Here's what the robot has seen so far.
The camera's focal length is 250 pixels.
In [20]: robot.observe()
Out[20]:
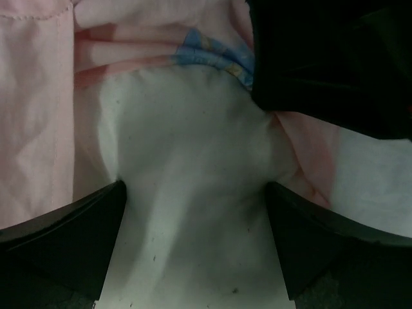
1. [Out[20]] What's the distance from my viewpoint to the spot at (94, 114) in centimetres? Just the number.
14.5
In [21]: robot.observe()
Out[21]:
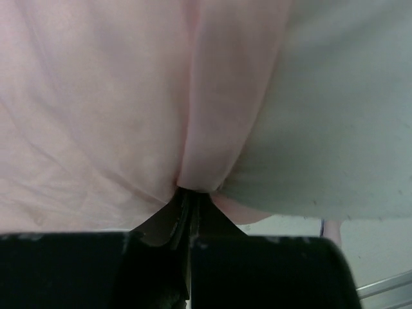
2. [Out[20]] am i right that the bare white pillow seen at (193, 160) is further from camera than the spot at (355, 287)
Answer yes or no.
yes
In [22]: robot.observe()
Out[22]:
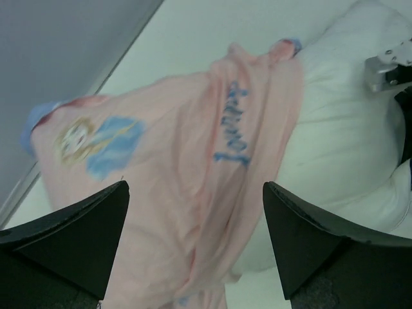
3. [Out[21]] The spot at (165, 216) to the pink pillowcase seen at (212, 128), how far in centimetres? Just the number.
8.6
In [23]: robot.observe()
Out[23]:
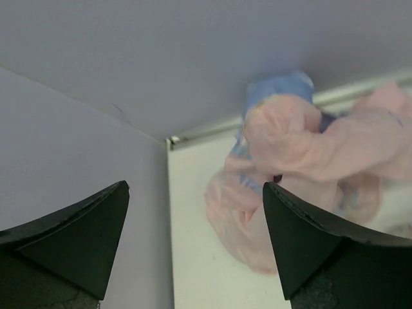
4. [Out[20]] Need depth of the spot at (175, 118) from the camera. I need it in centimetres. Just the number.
13.8
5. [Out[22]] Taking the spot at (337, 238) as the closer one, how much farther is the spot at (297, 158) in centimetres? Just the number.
21.4
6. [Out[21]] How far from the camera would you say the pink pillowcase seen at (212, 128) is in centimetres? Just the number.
16.3
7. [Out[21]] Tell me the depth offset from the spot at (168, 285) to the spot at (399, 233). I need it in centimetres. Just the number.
23.8
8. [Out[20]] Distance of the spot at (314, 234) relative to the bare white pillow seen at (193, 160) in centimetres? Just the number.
7.4
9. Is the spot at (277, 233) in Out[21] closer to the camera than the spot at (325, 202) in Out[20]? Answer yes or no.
no
